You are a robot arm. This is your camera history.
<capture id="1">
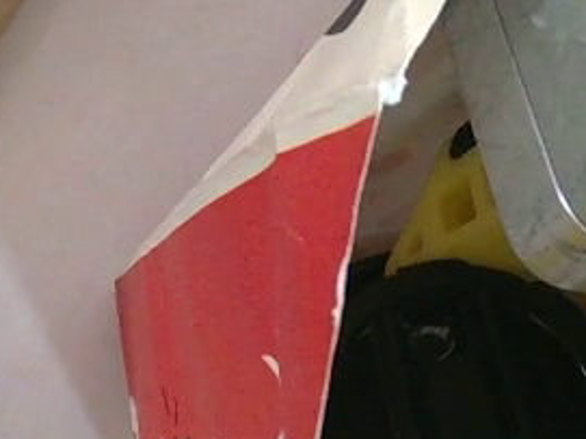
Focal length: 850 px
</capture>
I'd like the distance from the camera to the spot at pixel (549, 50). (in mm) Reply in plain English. The camera sees the spot at pixel (549, 50) at a depth of 86 mm.
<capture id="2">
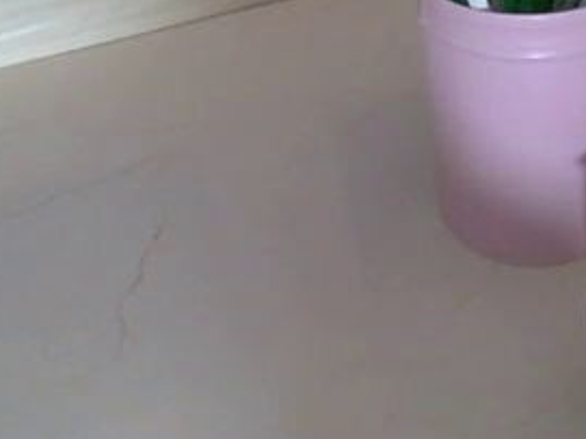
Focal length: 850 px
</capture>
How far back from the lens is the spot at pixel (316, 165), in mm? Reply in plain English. The spot at pixel (316, 165) is at a depth of 539 mm.
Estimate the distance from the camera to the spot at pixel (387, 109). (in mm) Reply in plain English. The camera is separated from the spot at pixel (387, 109) by 562 mm.
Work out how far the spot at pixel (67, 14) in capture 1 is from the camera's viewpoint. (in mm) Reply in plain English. Along the camera's viewing axis, the spot at pixel (67, 14) in capture 1 is 328 mm out.
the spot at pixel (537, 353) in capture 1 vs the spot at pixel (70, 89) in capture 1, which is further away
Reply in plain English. Between the spot at pixel (537, 353) in capture 1 and the spot at pixel (70, 89) in capture 1, the one lying at greater depth is the spot at pixel (70, 89) in capture 1.
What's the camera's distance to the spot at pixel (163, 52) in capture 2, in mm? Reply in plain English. The spot at pixel (163, 52) in capture 2 lies at roughly 658 mm from the camera.
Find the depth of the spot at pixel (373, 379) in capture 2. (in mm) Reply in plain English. The spot at pixel (373, 379) in capture 2 lies at roughly 425 mm from the camera.
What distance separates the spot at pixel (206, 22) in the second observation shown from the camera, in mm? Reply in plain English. The spot at pixel (206, 22) in the second observation shown has a depth from the camera of 676 mm.
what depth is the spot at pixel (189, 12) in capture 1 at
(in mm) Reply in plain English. Looking through the camera, the spot at pixel (189, 12) in capture 1 is about 338 mm away.
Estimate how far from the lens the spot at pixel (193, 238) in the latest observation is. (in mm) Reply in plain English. From where the picture was taken, the spot at pixel (193, 238) in the latest observation is about 516 mm away.
